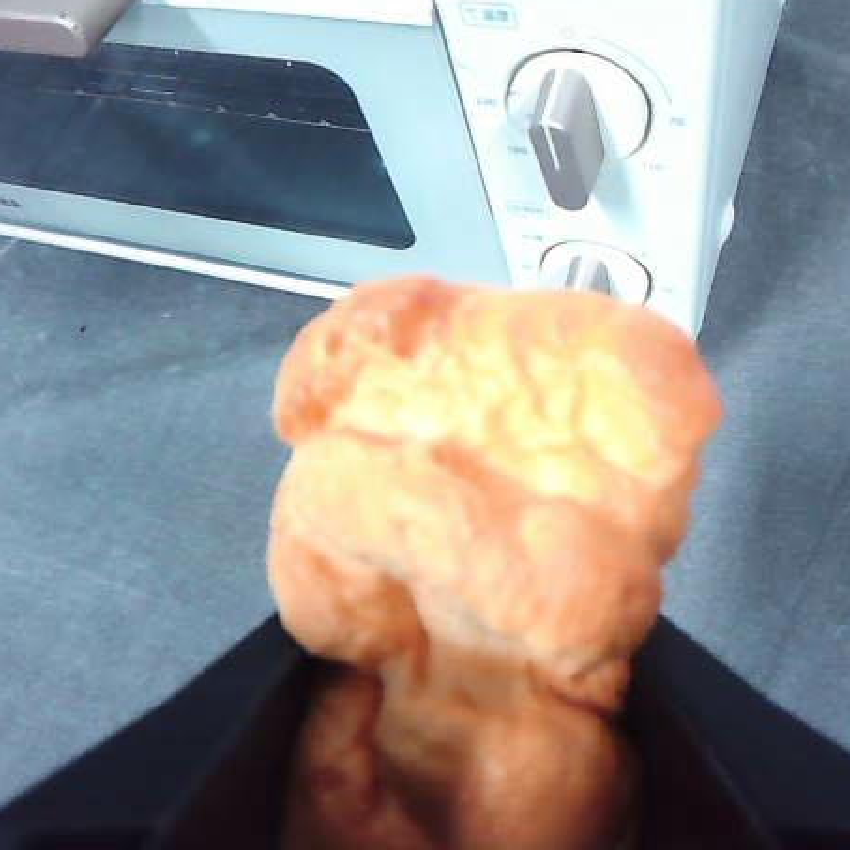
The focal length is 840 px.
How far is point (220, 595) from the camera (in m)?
0.34
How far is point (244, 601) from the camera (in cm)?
33.6
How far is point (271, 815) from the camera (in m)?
0.09
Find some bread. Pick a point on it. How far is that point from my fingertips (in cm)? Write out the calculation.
Where the fingertips would meet: pixel (468, 600), depth ≈ 12.3 cm
Bread: pixel (481, 507), depth ≈ 8.3 cm
Forward = object depth - fingertip depth = 8.3 - 12.3 = -4.0 cm
Right of the fingertips ≈ 0.1 cm
Down from the fingertips ≈ -1.9 cm
Straight-line distance = sqrt(forward^2 + right^2 + down^2) = sqrt((-4.0)^2 + 0.1^2 + (-1.9)^2) = 4.4 cm
